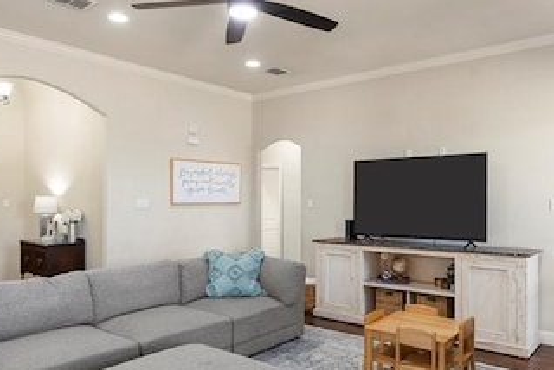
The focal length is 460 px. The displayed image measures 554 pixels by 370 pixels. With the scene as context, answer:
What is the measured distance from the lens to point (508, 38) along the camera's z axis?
4.16 m

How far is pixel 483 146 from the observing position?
14.6 feet

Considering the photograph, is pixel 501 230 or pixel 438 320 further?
pixel 501 230

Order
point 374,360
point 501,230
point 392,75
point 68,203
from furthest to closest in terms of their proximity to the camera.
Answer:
point 68,203, point 392,75, point 501,230, point 374,360

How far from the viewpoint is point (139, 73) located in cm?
529

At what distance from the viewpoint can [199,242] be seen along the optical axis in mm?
5873

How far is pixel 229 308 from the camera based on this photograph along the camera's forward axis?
392cm

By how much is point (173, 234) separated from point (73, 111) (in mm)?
2300

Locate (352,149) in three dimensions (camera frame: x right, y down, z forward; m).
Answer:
(0.93, -0.42, 5.51)

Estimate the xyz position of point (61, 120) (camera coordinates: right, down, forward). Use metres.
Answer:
(-2.95, -0.88, 6.58)

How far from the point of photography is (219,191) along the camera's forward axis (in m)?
6.12

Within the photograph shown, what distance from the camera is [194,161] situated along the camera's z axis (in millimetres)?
5837

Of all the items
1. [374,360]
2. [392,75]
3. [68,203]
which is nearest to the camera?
[374,360]

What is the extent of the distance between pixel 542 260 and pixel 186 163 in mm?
4055

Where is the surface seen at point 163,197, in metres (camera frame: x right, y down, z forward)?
(-1.31, 0.16, 5.49)

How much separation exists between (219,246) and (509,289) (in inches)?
142

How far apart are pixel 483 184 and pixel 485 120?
0.71 meters

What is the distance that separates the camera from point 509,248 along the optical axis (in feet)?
13.9

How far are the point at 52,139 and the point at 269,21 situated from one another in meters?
4.27

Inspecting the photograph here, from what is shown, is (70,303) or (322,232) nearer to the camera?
(70,303)

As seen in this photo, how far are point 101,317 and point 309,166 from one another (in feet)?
10.5

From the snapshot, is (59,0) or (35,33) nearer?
(59,0)

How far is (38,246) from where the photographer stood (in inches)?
231
